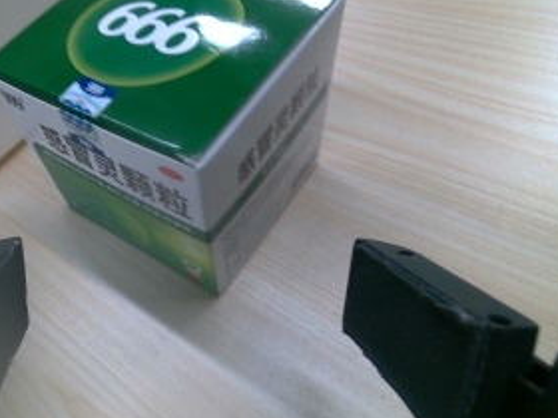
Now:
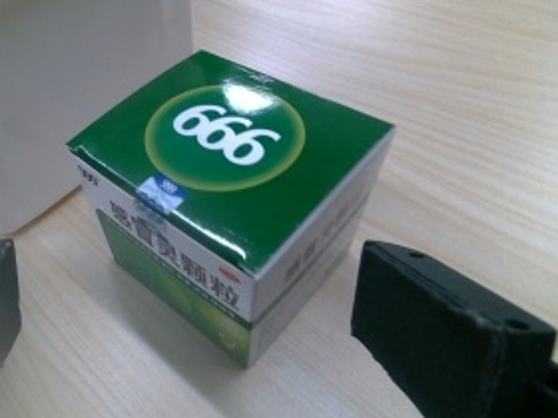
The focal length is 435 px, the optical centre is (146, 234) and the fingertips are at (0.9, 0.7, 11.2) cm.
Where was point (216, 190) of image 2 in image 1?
[147, 84]
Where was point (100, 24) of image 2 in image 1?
out of view
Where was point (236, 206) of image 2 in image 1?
[171, 96]
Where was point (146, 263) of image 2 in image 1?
[95, 196]
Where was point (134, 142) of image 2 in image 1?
[56, 52]
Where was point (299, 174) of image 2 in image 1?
[240, 53]
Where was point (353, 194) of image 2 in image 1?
[308, 74]
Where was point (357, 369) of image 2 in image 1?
[338, 281]
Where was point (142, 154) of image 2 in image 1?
[65, 62]
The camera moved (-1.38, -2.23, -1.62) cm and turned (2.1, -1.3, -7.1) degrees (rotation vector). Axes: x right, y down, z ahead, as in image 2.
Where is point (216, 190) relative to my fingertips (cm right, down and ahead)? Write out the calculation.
Match in image 1: (147, 84)
Lens distortion: small
Corrected for the turn = (147, 84) rotated by (-2.1, 1.3, 7.1) degrees = (174, 103)
Disparity in y = 103 - 190 = -87 px
Pixels from centre = 103 - 234 = -131 px
Depth = (focal length · move down - pixels from centre · move ahead) / disparity = (435 · (-2.23) - (-131) · (-1.62)) / (-87) = (-970.05 - 212.22) / (-87) = -1182.27 / (-87) = 13.6 cm
Right of the camera = (x - centre x) · depth / focal length = (216 - 146) · 13.6 / 435 = 2.2 cm
Down from the camera = (y - centre y) · depth / focal length = (190 - 234) · 13.6 / 435 = -1.4 cm
Offset = (right, down, depth) - fingertips = (2.2, -1.4, 13.6) - (0.9, 0.7, 11.2) = (1.3, -2.1, 2.4) cm
Would closing now pinch that exact spot? no
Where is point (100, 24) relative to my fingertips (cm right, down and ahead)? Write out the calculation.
Match in image 1: out of view, so can't triangulate
Estimated depth ≈ 19.3 cm
Right of the camera = (x - centre x) · depth / focal length = (100 - 146) · 19.3 / 435 = -2.0 cm
Down from the camera = (y - centre y) · depth / focal length = (24 - 234) · 19.3 / 435 = -9.3 cm
Offset = (right, down, depth) - fingertips = (-2.0, -9.3, 19.3) - (0.9, 0.7, 11.2) = (-2.9, -10.0, 8.1) cm
Would closing now pinch that exact spot? no
